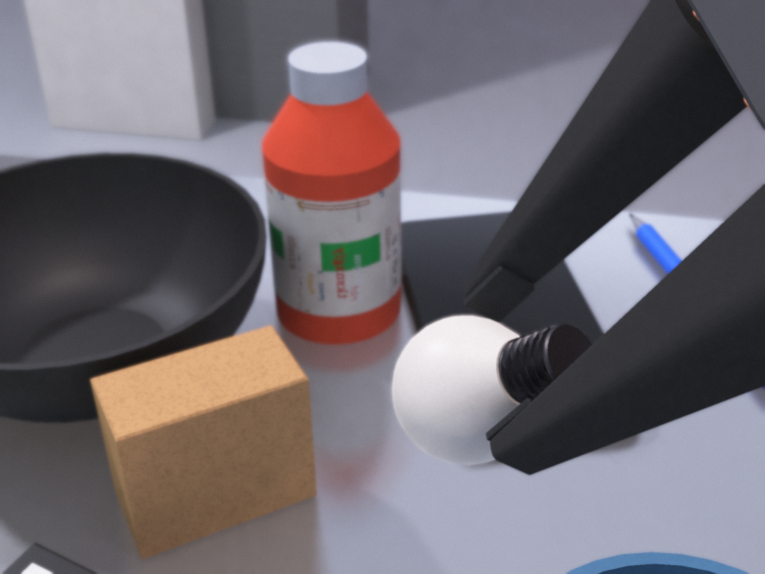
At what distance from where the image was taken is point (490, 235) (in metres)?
0.499

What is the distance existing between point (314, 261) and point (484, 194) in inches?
63.37

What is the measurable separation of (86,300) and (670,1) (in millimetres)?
306

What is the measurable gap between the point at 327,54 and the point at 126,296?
0.481ft

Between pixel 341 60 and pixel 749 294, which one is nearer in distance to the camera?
pixel 749 294

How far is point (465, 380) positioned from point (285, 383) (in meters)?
0.102

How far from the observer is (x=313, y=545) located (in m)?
0.356

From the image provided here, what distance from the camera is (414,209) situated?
0.535m

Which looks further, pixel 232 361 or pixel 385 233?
pixel 385 233

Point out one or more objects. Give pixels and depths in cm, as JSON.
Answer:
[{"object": "bowl", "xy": [116, 272], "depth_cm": 47.3}, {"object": "bottle", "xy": [333, 201], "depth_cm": 40.5}]

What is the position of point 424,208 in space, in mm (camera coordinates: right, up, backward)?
(22, 40, -536)

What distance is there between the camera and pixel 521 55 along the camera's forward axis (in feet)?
8.369

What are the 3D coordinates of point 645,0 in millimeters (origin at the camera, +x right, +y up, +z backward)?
(715, 778, -2849)

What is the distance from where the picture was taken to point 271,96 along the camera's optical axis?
2232mm

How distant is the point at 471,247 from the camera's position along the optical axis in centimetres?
49.1

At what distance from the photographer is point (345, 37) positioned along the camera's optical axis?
2.191m

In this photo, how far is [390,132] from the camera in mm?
414

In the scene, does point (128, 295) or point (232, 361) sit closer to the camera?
point (232, 361)
